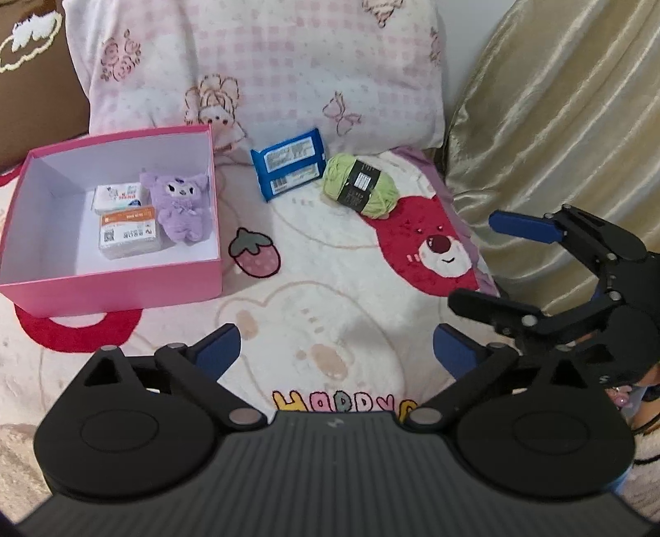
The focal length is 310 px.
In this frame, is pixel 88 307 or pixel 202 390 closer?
pixel 202 390

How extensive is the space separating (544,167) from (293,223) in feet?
2.038

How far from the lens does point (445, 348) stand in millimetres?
124

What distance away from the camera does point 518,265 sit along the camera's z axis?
2.300 ft

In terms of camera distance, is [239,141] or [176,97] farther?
[239,141]

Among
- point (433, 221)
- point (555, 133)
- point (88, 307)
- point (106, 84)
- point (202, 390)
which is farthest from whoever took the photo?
point (555, 133)

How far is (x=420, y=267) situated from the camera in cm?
47.5

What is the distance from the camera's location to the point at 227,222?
42.1cm

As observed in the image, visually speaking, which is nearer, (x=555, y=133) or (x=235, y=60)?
(x=235, y=60)

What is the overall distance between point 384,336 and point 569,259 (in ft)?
1.761

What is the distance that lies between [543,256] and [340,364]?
0.592m

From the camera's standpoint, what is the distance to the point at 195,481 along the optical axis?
3.9cm

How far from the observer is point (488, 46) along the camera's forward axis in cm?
65.3

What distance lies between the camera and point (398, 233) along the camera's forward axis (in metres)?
0.497

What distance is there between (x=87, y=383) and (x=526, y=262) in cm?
84.0

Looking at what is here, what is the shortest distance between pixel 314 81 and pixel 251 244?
0.909 ft

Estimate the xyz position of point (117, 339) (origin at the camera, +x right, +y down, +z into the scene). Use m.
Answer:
(-0.261, 0.102, 0.295)

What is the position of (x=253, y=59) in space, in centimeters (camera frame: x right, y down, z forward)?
(-12.0, -29.2, 38.2)

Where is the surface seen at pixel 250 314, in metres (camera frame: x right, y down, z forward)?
(-0.103, 0.074, 0.368)

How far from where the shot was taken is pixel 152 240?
34.6 cm

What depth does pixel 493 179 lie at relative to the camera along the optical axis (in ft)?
2.699

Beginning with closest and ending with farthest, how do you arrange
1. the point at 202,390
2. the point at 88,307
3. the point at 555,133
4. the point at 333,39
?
the point at 202,390 < the point at 88,307 < the point at 333,39 < the point at 555,133

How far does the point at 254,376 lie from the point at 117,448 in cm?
31.2
